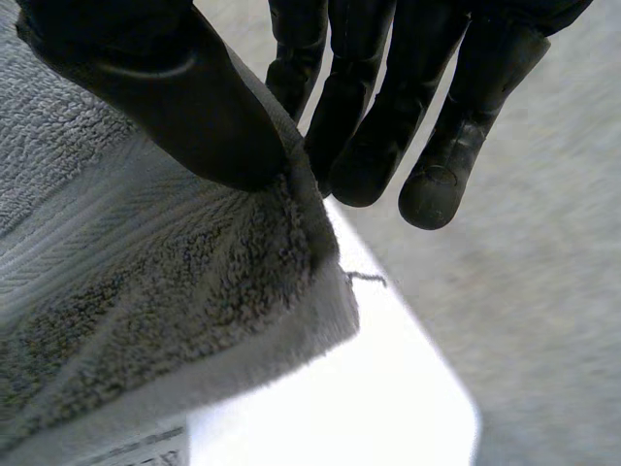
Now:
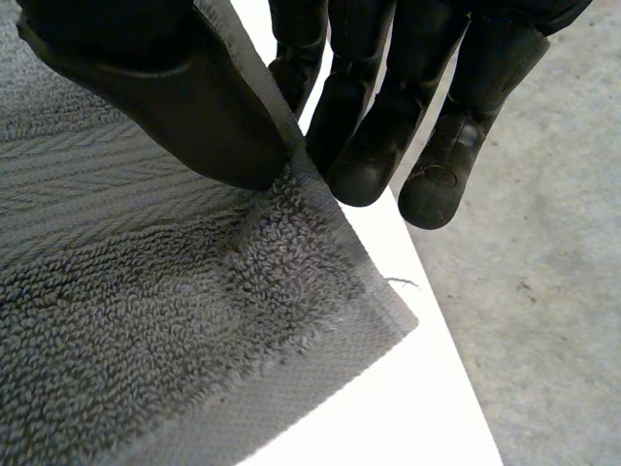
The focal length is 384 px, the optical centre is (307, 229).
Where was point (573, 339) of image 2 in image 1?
[493, 308]
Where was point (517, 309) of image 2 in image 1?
[454, 295]
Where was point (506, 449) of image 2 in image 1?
[474, 392]
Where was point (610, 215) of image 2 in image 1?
[491, 223]
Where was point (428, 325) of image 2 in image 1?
[393, 320]
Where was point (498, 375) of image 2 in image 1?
[455, 343]
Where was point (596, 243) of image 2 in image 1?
[488, 243]
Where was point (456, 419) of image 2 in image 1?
[421, 377]
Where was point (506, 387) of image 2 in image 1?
[462, 350]
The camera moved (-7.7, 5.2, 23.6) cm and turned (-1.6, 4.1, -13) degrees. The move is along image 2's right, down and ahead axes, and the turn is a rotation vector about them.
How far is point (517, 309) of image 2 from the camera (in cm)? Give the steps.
Same point in image 1: (454, 295)
Lens distortion: small
Without the rotation = (454, 295) rotated by (1.6, -4.1, 13) degrees = (406, 310)
Shift in x = 406 − 517 = -111 px
Pixels from centre = 406 − 307 = 99 px
Depth = (focal length × move right − pixels from centre × move ahead) ÷ shift = (384 × (-7.7) − 99 × 23.6) ÷ (-111) = (-2956.8 − 2336.4) ÷ (-111) = -5293.2 ÷ (-111) = 47.7 cm
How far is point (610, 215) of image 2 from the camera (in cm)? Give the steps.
Same point in image 1: (491, 223)
Lens distortion: small
Without the rotation = (491, 223) rotated by (1.6, -4.1, 13) degrees = (456, 250)
Shift in x = 456 − 610 = -154 px
Pixels from centre = 456 − 307 = 149 px
Depth = (focal length × move right − pixels from centre × move ahead) ÷ shift = (384 × (-7.7) − 149 × 23.6) ÷ (-154) = (-2956.8 − 3516.4) ÷ (-154) = -6473.2 ÷ (-154) = 42.0 cm
